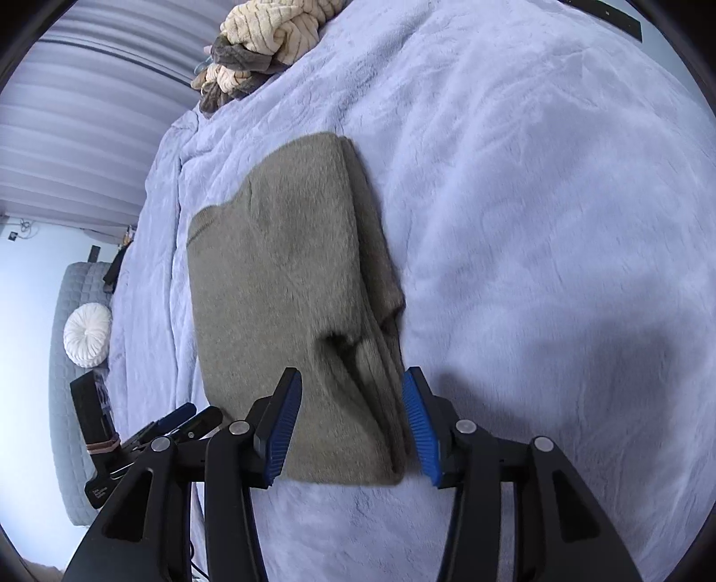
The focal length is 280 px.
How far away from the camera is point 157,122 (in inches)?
41.88

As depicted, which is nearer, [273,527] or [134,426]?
[273,527]

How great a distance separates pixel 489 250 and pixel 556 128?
0.276ft

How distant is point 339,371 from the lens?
146 millimetres

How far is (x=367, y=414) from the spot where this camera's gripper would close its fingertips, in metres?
0.026

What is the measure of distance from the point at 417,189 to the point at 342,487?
204mm

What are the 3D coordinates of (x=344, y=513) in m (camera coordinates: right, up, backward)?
(-0.005, -0.150, -0.154)

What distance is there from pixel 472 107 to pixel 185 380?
0.497 m

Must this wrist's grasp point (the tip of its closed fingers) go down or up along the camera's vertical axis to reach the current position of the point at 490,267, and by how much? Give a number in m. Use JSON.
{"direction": "up", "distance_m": 0.055}

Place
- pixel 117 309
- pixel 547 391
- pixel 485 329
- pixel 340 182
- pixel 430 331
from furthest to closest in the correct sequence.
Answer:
pixel 117 309
pixel 340 182
pixel 430 331
pixel 485 329
pixel 547 391

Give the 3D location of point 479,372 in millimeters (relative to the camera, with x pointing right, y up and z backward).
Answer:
(63, -34, -123)

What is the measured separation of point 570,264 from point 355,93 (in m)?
0.232

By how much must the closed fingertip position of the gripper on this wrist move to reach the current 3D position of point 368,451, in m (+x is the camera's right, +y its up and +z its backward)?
(0.008, -0.043, -0.003)

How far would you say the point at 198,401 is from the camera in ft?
1.158

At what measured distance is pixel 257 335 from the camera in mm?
212

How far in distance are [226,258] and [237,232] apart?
0.095 feet

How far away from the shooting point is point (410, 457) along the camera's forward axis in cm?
13.7

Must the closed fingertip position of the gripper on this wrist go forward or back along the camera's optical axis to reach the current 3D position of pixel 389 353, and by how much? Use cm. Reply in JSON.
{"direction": "forward", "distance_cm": 2.7}

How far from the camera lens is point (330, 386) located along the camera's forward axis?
0.141 meters

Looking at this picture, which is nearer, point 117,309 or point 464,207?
point 464,207

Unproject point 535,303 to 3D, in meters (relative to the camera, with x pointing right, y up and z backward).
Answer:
(0.085, 0.000, -0.107)

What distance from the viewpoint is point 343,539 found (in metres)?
0.148

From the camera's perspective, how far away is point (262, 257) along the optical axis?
216 mm

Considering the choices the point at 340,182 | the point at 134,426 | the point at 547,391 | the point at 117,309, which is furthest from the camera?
the point at 117,309

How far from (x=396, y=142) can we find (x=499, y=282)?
0.122 meters

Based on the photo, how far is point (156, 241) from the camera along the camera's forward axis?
1.978 feet

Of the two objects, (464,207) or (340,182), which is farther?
(340,182)
